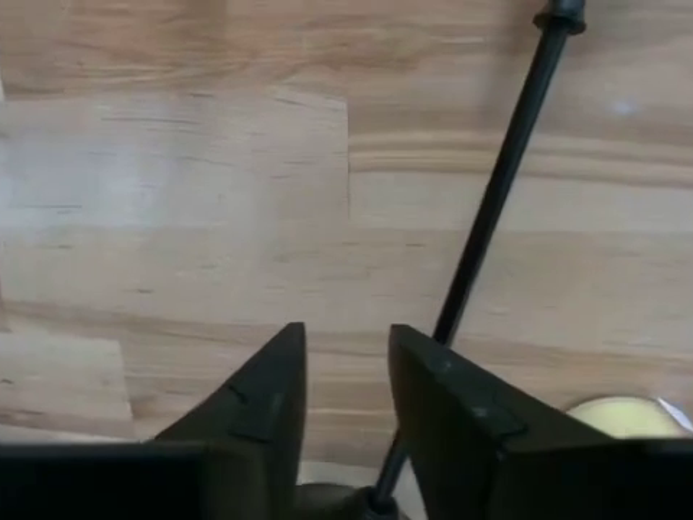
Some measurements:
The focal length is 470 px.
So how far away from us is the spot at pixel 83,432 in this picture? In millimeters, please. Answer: Approx. 187 mm.
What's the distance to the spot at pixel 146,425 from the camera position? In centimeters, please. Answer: Approx. 18.1 cm.
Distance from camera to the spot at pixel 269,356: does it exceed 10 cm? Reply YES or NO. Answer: NO.
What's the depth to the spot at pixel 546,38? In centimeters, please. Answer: Approx. 12.5 cm.
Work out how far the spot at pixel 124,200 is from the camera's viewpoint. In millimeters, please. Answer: Approx. 156 mm.
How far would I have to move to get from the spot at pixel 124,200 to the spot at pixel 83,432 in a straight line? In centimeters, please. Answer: Approx. 10.4 cm.
